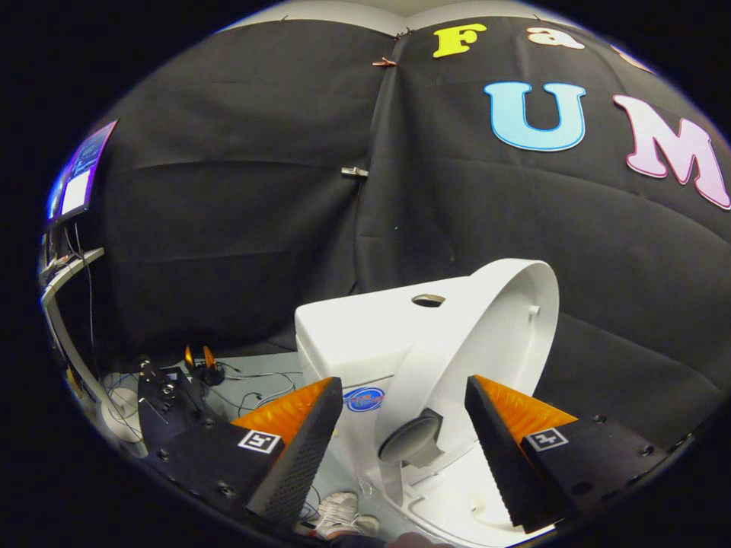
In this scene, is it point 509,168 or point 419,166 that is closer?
point 509,168

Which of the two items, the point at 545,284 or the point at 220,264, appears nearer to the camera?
the point at 545,284

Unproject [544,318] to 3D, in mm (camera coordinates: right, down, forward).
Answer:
(249, 71, 281)

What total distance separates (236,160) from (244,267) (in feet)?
1.424

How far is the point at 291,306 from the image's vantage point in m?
0.973

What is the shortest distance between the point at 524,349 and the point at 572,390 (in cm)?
39.3

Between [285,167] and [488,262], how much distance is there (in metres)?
0.752

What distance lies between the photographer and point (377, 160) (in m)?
0.869

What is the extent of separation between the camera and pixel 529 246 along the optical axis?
0.528m

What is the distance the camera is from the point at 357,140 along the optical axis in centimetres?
82.5

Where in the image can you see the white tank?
[362, 327]

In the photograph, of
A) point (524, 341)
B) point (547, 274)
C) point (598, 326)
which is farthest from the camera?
point (598, 326)

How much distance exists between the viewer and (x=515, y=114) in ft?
1.534

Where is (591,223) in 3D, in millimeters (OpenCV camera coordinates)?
(497, -143, 380)

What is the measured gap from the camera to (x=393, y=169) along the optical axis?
869 mm

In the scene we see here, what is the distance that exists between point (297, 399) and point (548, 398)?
73.2 centimetres

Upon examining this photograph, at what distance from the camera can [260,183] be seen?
2.473 ft

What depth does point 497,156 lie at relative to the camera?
556 millimetres
